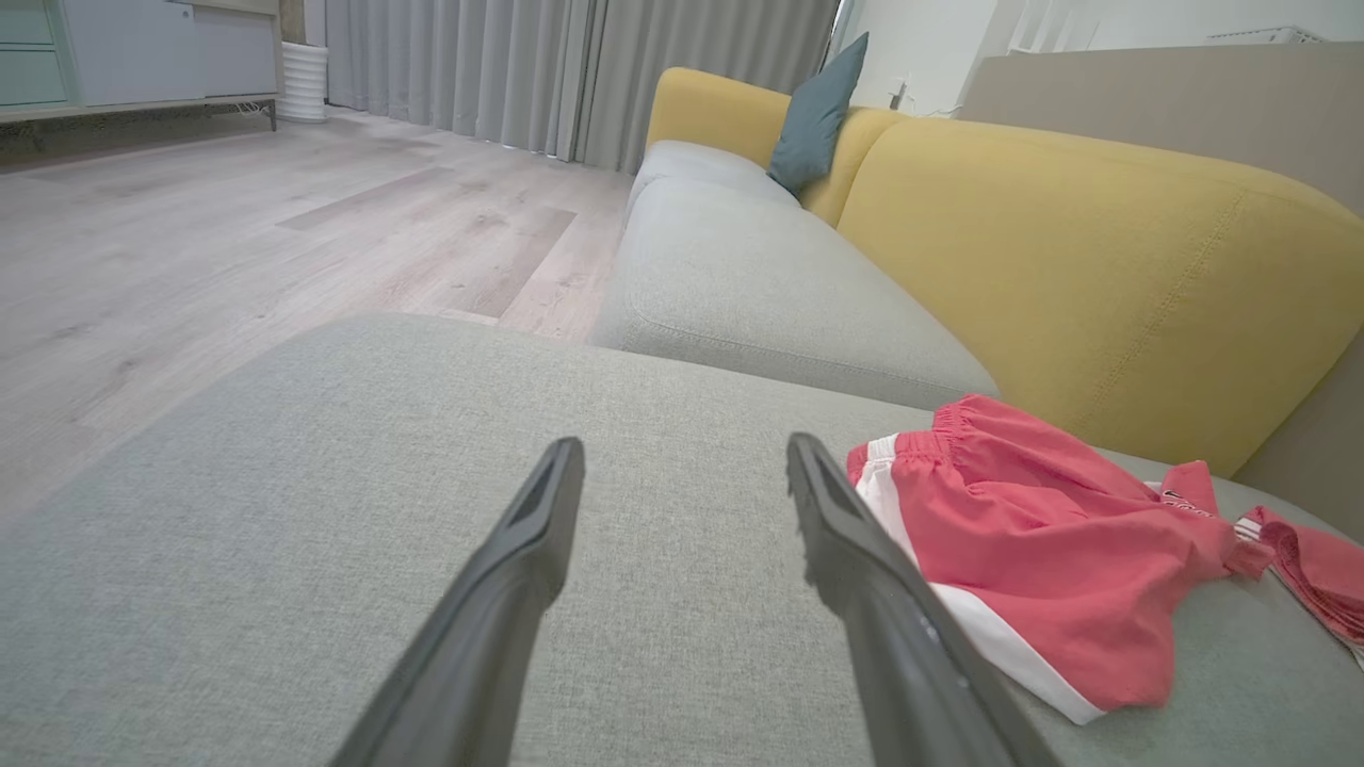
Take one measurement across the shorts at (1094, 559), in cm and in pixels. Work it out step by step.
True size ≈ 18.7 cm
Edge pixels: (967, 396), (1173, 661)
Size in the image = sqrt((1173 - 967)^2 + (661 - 396)^2) = 336 px
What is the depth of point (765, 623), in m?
0.236
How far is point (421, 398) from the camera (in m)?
0.331
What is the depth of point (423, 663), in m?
0.061
